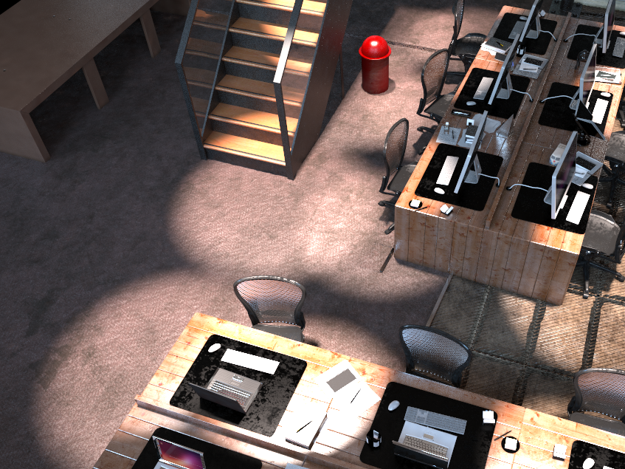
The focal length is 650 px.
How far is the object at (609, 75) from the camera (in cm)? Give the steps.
Edges: (594, 75), (621, 77)
True size ~ 31.2 cm
Apparent size = sqrt((621 - 594)**2 + (77 - 75)**2) = 27 px
Depth = focal length * true size / apparent size = 650 * 31.2 / 27 = 751.1 cm
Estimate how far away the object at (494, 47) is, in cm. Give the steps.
Edges: (483, 43), (507, 50)
True size ~ 31.6 cm
Apparent size = sqrt((507 - 483)**2 + (50 - 43)**2) = 25 px
Depth = focal length * true size / apparent size = 650 * 31.6 / 25 = 821.6 cm
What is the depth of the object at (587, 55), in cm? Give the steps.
Edges: (575, 67), (600, 45)
True size ~ 39.0 cm
Apparent size = sqrt((600 - 575)**2 + (67 - 45)**2) = 33 px
Depth = focal length * true size / apparent size = 650 * 39.0 / 33 = 768.2 cm
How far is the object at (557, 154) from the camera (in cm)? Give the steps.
Edges: (562, 143), (551, 165)
True size ~ 24.4 cm
Apparent size = sqrt((562 - 551)**2 + (165 - 143)**2) = 25 px
Depth = focal length * true size / apparent size = 650 * 24.4 / 25 = 634.4 cm
